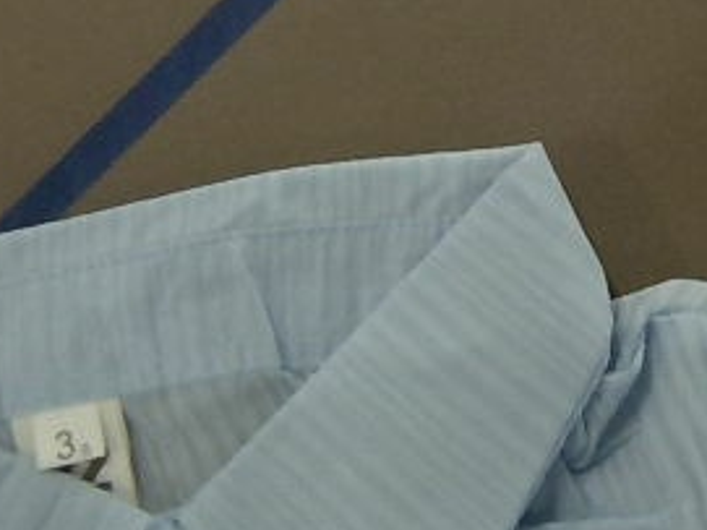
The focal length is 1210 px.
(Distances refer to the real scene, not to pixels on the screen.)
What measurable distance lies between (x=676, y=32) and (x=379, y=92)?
0.067 meters

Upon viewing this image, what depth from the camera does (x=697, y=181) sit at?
246mm

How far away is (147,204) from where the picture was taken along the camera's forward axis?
0.897 ft

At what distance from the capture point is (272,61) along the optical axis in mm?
273

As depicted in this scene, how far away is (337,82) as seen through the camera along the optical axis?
269mm

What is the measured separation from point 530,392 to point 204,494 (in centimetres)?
7.3

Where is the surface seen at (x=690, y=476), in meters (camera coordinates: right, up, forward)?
(0.066, -0.042, 0.237)

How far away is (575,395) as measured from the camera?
242 millimetres

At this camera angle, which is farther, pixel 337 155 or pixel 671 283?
pixel 337 155

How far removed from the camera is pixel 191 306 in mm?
271

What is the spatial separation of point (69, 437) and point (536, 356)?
10.2 cm

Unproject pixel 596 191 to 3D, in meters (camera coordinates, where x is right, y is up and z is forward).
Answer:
(0.051, 0.015, 0.252)

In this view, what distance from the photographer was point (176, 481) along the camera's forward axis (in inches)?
10.58

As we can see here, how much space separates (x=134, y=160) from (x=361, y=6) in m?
0.061

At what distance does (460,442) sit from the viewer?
0.250 metres

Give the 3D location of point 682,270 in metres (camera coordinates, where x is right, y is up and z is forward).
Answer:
(0.068, -0.002, 0.246)

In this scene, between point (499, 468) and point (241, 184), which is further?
point (241, 184)

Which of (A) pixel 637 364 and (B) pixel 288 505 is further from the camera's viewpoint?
(B) pixel 288 505

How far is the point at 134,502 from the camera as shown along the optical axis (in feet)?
0.889

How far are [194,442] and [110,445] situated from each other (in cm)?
1.8

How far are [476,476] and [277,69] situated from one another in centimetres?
9.9
